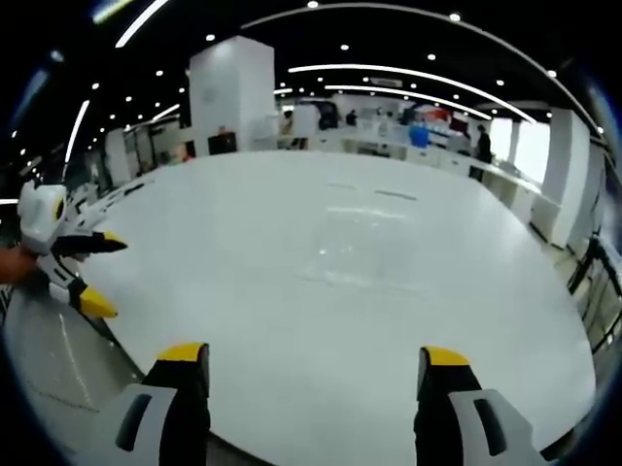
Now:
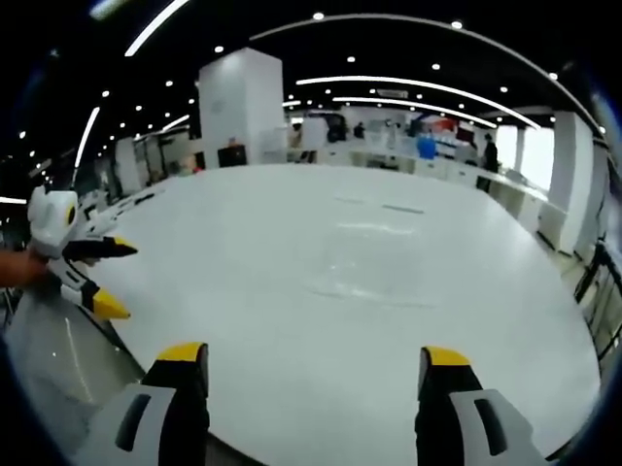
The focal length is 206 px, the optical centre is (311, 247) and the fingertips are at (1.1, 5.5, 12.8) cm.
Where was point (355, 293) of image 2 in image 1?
[347, 280]
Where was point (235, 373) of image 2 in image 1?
[233, 368]
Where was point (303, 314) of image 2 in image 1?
[295, 303]
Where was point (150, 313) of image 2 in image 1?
[142, 309]
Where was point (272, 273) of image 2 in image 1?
[263, 261]
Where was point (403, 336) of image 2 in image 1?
[396, 326]
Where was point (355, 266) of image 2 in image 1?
[346, 251]
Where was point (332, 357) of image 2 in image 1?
[326, 348]
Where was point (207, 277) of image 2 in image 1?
[198, 267]
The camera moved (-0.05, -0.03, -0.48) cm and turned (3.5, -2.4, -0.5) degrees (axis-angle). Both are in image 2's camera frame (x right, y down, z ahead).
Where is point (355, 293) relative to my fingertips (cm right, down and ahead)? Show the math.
Same point in image 1: (347, 280)
Lens distortion: small
With the camera's turn undone = (347, 280) rotated by (-3.5, 2.4, 0.5) degrees = (356, 294)
Disparity in x = 356 - 355 = 1 px, too small to triangulate
Depth by eye: about 26.1 cm
Right of the camera: about 5.7 cm
Down from the camera: about 6.0 cm
From the fingertips = (right, down, depth) - fingertips = (5.7, 6.0, 26.1) - (1.1, 5.5, 12.8) = (4.6, 0.5, 13.3) cm
If I closed now, would that point be between the fingertips? no
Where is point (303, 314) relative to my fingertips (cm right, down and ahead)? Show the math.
Same point in image 1: (295, 303)
Lens distortion: small
With the camera's turn undone = (295, 303) rotated by (-3.5, 2.4, 0.5) degrees = (303, 316)
Disparity in y = 316 - 314 = 2 px, too small to triangulate
Depth by eye: about 23.4 cm
Right of the camera: about -0.9 cm
Down from the camera: about 7.8 cm
From the fingertips = (right, down, depth) - fingertips = (-0.9, 7.8, 23.4) - (1.1, 5.5, 12.8) = (-2.0, 2.3, 10.6) cm
If I closed now, would that point be between the fingertips? no
